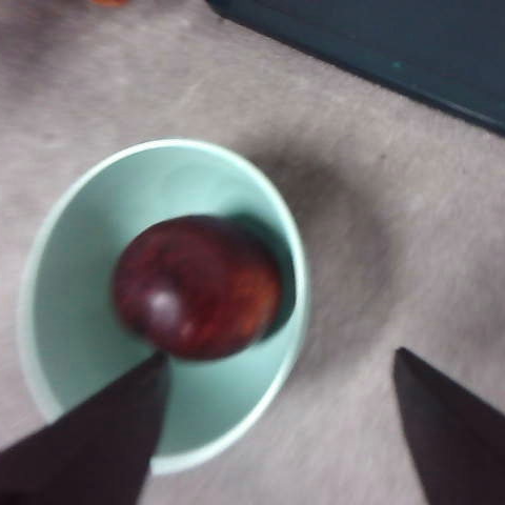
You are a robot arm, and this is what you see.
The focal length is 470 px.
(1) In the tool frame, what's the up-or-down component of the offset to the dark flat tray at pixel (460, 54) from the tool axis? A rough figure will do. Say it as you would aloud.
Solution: up by seventy-seven millimetres
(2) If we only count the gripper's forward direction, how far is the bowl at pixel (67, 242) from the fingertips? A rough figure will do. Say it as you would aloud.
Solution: seventy-six millimetres
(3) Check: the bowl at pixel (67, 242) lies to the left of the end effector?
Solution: yes
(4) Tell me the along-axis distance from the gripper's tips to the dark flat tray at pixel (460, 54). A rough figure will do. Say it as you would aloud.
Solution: one hundred fifteen millimetres
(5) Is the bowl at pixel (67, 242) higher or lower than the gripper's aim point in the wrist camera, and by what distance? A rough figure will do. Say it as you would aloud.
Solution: up by six millimetres
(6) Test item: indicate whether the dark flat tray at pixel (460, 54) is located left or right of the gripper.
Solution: right
